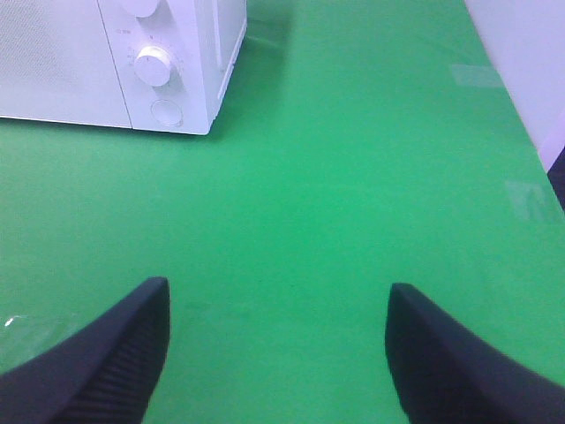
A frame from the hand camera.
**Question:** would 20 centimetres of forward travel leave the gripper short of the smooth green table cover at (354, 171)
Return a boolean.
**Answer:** true

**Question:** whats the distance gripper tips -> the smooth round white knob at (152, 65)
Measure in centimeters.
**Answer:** about 38.1 centimetres

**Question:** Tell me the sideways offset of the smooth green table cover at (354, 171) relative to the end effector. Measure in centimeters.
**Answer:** 9.1 centimetres right

